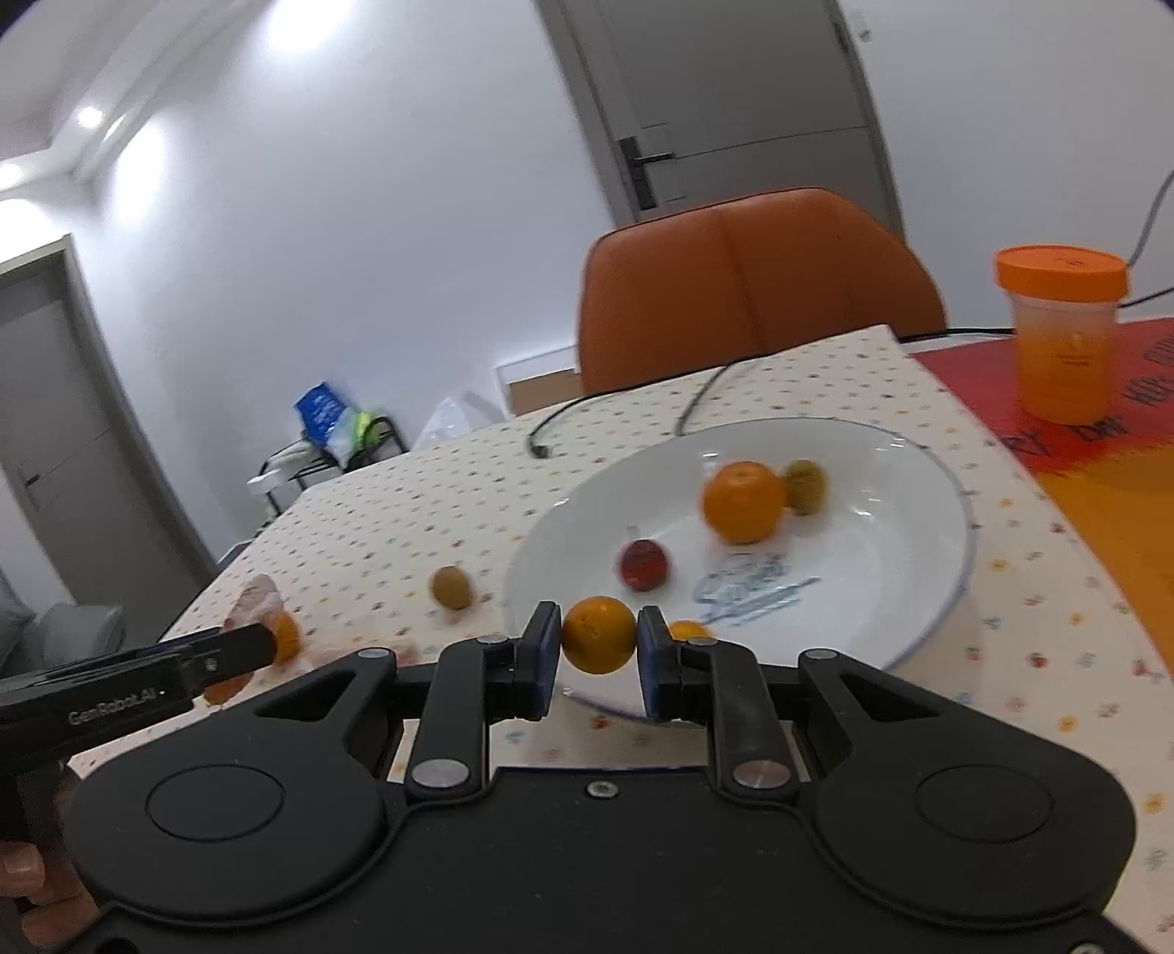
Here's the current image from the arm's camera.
Operator: what's the real distance the white plate near 866,577 to the dark red fruit near 642,561
Give it in cm.
Robot: 10.5
Operator: How much jaw opening does the dark red fruit near 642,561 require (cm)?
Robot: 2.4
